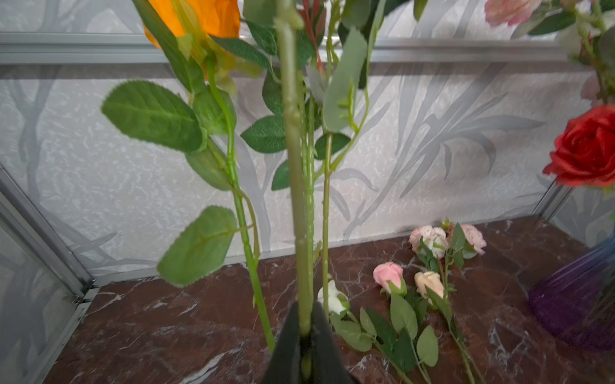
Should a helper move the thick green stem at pixel <210, 69> left or right, as seen here, to put it in line with the gripper?
Answer: Right
to bring the big leaf at pixel <148, 112> to the thick green stem at pixel <210, 69>, closer to camera or farther from camera?
Answer: Farther
Horizontally in the image, which side of the big leaf at pixel <148, 112> is the gripper on?
Answer: Right
